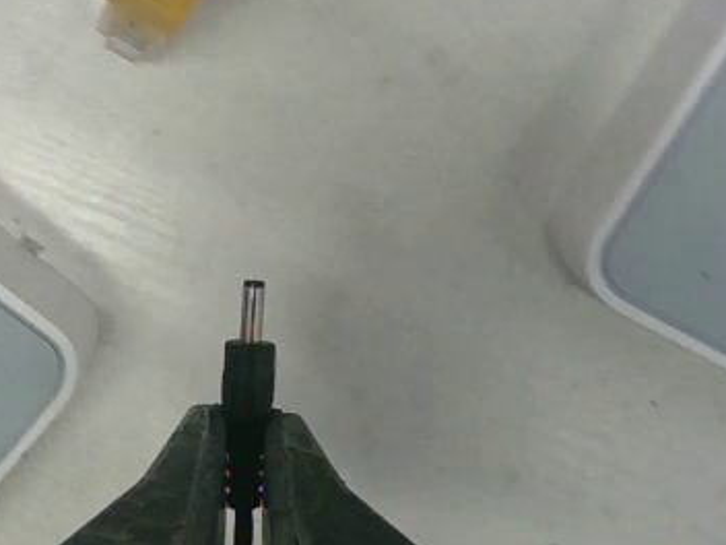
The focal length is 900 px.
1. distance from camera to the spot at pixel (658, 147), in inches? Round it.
6 inches.
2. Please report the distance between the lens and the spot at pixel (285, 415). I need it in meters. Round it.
0.13 meters.
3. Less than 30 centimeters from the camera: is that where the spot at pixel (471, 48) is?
Yes.
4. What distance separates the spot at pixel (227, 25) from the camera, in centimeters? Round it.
16 centimeters.
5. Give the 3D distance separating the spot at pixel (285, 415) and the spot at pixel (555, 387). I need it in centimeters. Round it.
8 centimeters.
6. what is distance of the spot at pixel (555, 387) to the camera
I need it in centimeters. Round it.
19 centimeters.
